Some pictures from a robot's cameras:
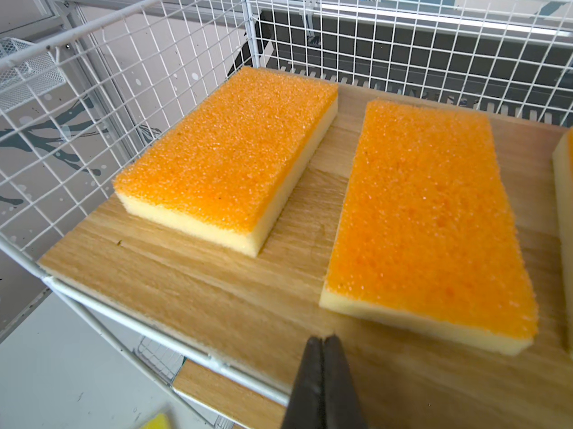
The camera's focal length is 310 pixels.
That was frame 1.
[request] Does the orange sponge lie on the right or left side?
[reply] right
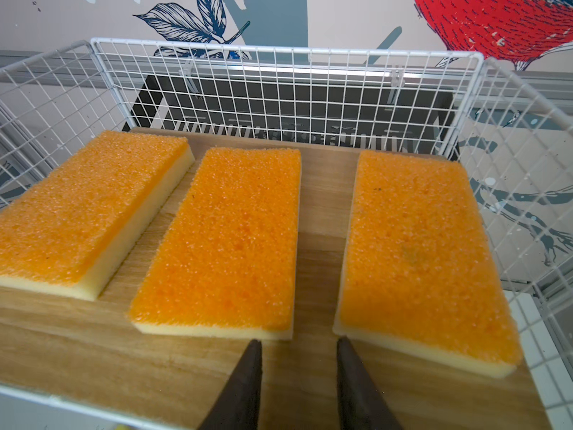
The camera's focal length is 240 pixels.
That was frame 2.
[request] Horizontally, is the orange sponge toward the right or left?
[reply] right
